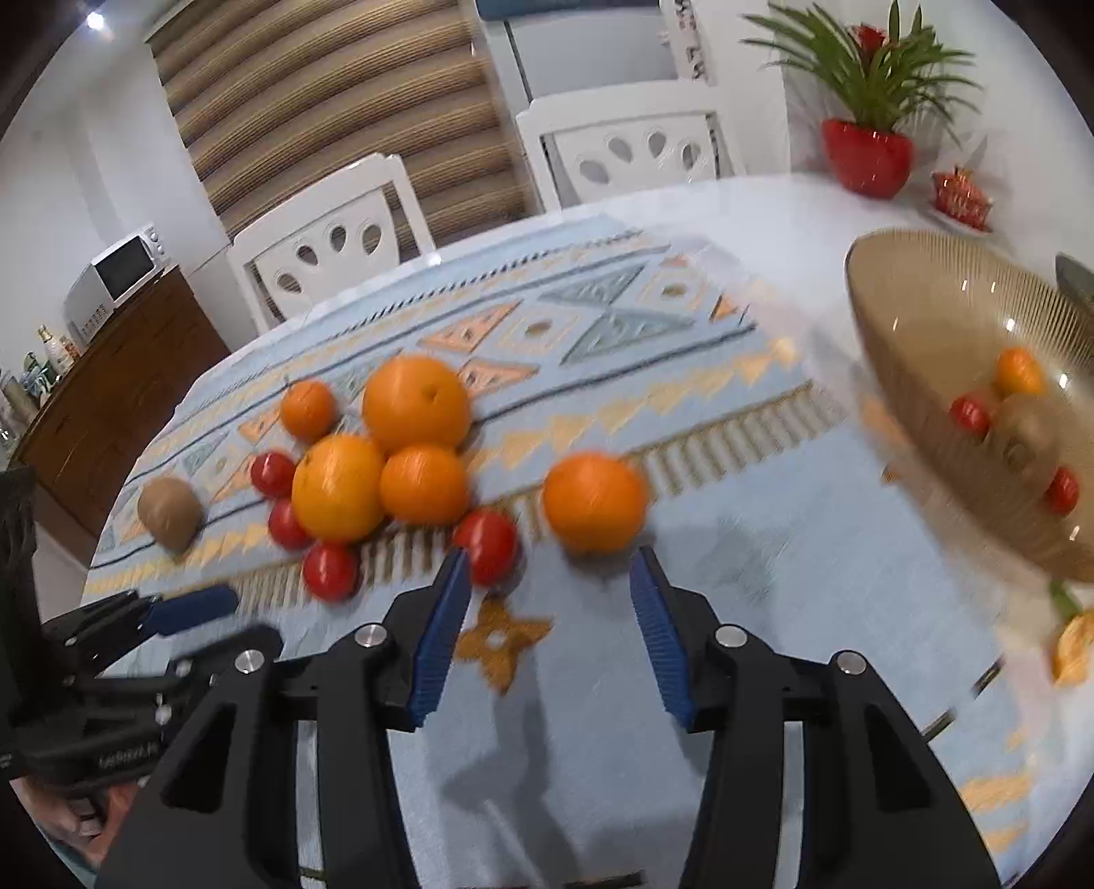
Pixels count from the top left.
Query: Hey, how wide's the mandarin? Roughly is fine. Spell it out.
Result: Four centimetres.
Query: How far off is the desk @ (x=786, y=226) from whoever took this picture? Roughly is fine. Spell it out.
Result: Thirty-six centimetres.
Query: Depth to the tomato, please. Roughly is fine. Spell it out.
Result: Sixteen centimetres.
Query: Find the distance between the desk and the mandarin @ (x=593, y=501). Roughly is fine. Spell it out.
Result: Forty-two centimetres.
